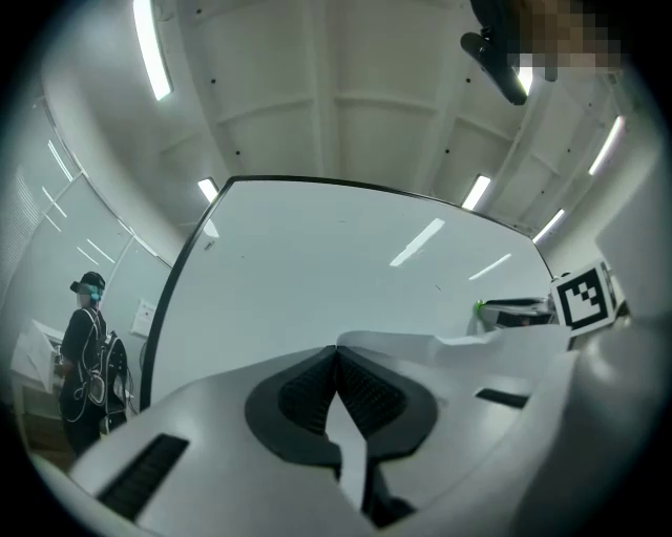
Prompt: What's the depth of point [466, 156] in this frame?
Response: Around 182.0cm

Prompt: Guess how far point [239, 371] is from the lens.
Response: Around 14.4cm

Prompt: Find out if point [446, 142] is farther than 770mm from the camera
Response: Yes

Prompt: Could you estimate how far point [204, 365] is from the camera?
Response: Around 14.1cm

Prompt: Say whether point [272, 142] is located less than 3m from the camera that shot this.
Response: Yes

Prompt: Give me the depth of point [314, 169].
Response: Around 234.5cm

